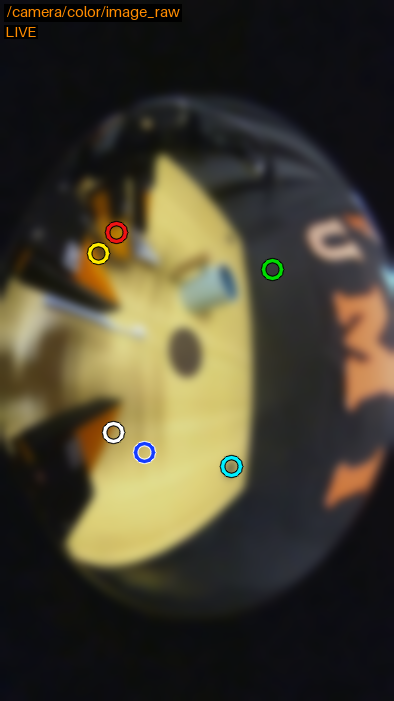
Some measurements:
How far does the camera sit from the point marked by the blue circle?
~7.9 inches
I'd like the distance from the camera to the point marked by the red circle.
~5.6 inches
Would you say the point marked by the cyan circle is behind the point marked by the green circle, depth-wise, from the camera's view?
No
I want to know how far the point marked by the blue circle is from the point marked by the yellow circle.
~10.8 inches
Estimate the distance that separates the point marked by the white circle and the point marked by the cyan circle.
~13.6 inches
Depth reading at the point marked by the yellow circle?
~6.9 inches
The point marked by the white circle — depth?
~6.8 inches
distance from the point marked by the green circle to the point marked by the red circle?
~23.6 inches
